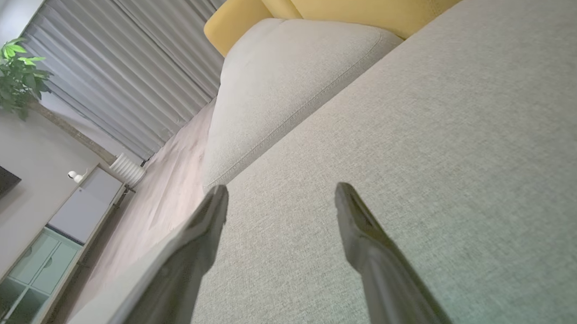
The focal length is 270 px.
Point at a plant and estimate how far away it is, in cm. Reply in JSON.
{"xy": [2, 77], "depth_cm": 241.8}
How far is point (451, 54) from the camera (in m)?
0.26
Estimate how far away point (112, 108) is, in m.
3.57
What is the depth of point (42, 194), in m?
2.45
